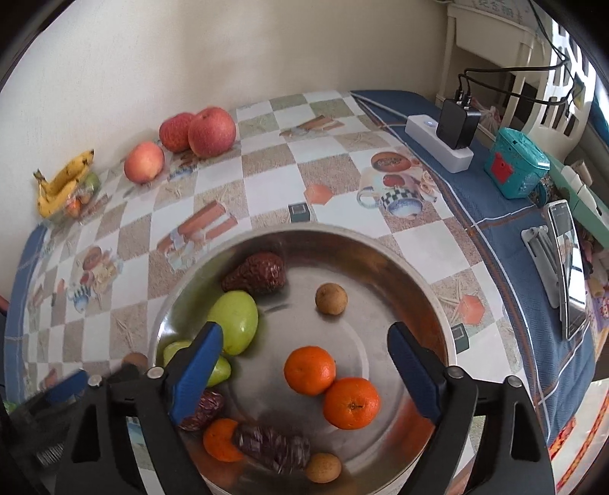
1. Exceeds 0.06 m in width: the dark wrinkled fruit? Answer yes or no.
no
2. Tell me the distance from the viewpoint to the dark wrinkled fruit. Report lengths in m. Leave out the unit.
0.173
3. What depth would a depth sensor at the camera report for the steel bowl? Report lengths in m. Leave out the unit.
0.181
4. What distance is there between the dark wrinkled fruit at (x=256, y=273) and the steel bowl at (x=374, y=285)? Report lengths in m. Leave out the unit.
0.093
